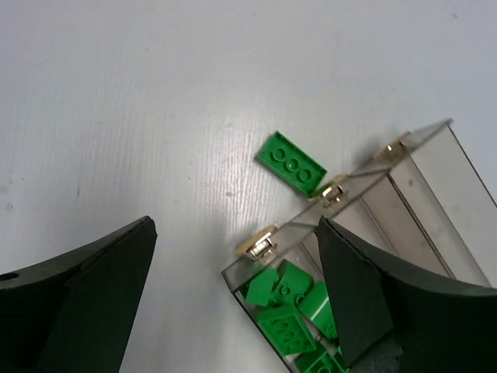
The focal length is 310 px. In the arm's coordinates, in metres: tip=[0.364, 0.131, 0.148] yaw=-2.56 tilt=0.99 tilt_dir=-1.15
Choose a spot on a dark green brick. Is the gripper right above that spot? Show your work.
Dark green brick: pixel (290, 162)
Going straight down, the gripper lands at: (207, 221)
Error right in the image ≈ 0.078 m
Error up in the image ≈ 0.057 m
Image right, in the arm's axes = (cos(yaw), sin(yaw)) = (cos(-2.56), sin(-2.56)) = (-0.836, -0.549)
Image up, in the arm's axes = (-sin(yaw), cos(yaw)) = (0.549, -0.836)
Move = error right · image right + error up · image up = 0.078 · (-0.836, -0.549) + 0.057 · (0.549, -0.836) = (-0.034, -0.090) m
New position = tip + move = (0.364, 0.131) + (-0.034, -0.090) = (0.330, 0.041) m
Length of the move = √((-0.034)² + (-0.090)²) = 0.096 m
Lined up (within 0.02 m)? 0.096 ≥ 0.02, so no
